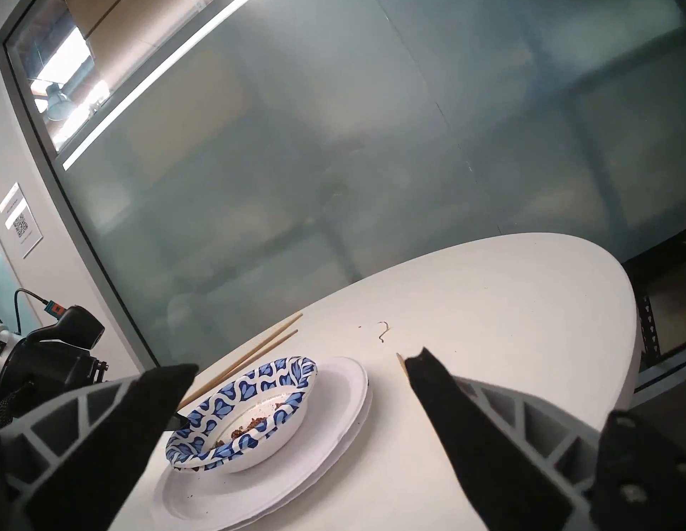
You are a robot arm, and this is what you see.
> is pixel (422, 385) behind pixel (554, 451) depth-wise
Yes
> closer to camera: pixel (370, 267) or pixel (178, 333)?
Pixel (370, 267)
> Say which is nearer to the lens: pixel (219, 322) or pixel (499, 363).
Pixel (499, 363)
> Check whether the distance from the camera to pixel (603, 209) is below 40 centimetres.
No
